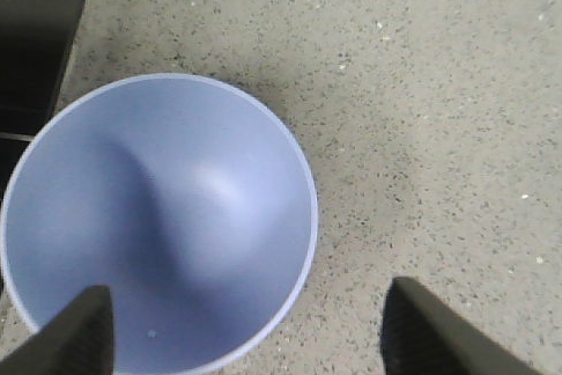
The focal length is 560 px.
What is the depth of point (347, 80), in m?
0.372
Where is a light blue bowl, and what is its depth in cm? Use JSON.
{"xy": [164, 191], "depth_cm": 33.5}
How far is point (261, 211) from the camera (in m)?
0.303
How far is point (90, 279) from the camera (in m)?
0.315
